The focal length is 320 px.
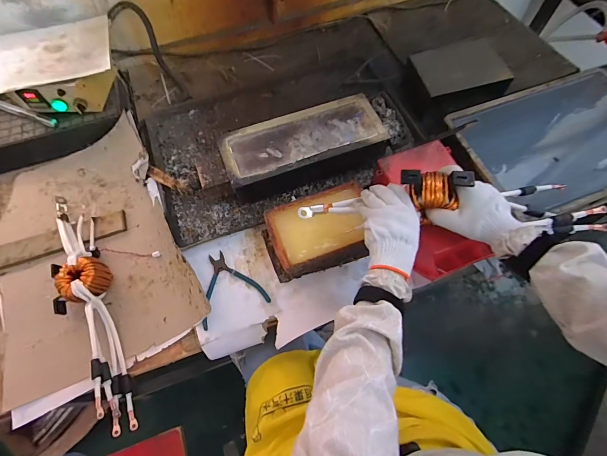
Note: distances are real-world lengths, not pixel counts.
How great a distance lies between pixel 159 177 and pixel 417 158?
21.27 inches

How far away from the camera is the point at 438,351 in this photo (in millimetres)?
1393

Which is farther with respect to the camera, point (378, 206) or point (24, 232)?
point (24, 232)

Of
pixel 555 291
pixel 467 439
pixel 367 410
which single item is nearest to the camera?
pixel 367 410

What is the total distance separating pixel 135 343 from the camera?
0.61 meters

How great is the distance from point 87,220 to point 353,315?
0.62m

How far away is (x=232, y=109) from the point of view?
2.710 feet

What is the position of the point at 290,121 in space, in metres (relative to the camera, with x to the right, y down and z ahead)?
(-0.029, -0.230, 0.695)

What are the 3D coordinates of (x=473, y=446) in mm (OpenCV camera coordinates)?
(235, 301, 442)

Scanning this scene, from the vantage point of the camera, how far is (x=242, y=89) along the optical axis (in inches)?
34.16

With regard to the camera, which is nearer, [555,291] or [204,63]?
[555,291]

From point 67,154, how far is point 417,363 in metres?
1.44

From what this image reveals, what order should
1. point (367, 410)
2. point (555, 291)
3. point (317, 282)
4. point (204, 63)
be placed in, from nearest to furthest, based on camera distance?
point (367, 410) < point (555, 291) < point (317, 282) < point (204, 63)

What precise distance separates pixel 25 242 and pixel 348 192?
69.6cm

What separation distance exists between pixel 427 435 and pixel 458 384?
107.0cm

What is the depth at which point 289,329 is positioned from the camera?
583mm

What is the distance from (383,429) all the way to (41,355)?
2.172 ft

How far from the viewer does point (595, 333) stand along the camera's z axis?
0.35m

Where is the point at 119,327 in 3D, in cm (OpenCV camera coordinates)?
(-35.6, 19.3, 62.2)

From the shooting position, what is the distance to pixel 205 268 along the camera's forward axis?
63.9 cm

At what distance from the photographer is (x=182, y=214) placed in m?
0.69

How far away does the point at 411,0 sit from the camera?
3.429 ft

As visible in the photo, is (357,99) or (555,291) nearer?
(555,291)
